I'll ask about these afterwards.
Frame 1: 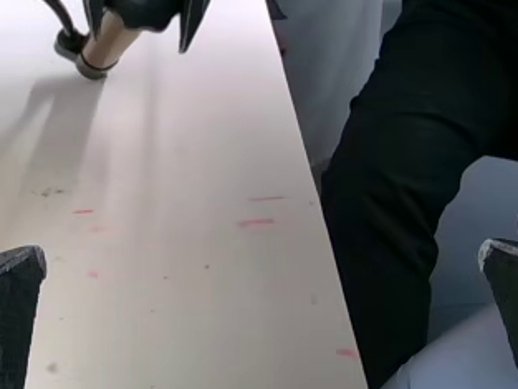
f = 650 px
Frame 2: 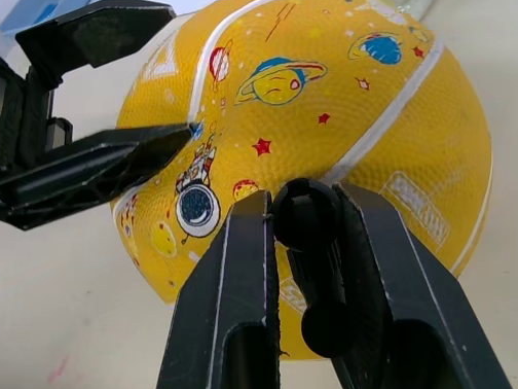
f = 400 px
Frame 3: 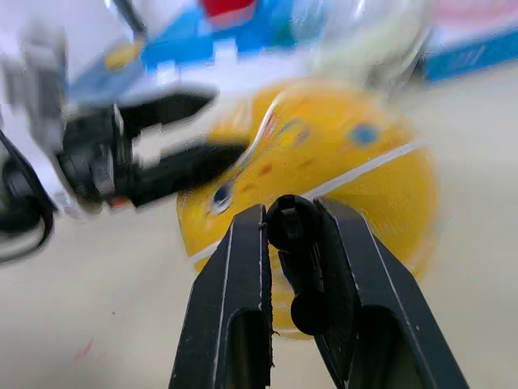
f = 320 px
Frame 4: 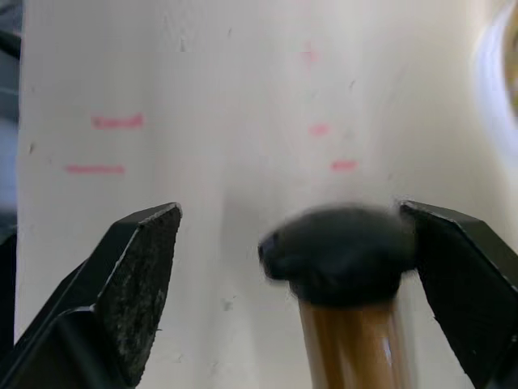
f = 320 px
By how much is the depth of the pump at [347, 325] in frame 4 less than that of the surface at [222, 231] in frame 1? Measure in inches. 10.0
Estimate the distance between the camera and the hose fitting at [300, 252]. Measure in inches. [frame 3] 3.5
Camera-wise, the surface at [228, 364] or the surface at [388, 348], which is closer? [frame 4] surface at [388, 348]
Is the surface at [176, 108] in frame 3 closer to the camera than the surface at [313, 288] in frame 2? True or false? false
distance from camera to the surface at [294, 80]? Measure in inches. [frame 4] 5.2
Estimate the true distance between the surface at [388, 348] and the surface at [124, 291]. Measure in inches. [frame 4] 2.7
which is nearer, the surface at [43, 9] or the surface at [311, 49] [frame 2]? surface at [311, 49]
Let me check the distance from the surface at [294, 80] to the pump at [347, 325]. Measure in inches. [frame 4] 3.8
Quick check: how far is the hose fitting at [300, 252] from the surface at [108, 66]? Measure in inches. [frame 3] 31.8
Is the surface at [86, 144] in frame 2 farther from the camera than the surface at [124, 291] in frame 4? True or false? true
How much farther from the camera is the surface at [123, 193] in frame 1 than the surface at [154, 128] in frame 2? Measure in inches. 8.5
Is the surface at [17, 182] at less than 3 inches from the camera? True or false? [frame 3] false
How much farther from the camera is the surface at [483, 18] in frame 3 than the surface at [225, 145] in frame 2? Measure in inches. 8.1
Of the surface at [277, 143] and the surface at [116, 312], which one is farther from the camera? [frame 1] surface at [277, 143]
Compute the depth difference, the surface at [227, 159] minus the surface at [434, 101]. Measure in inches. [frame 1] -19.1
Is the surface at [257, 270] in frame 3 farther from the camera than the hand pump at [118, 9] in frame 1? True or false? false
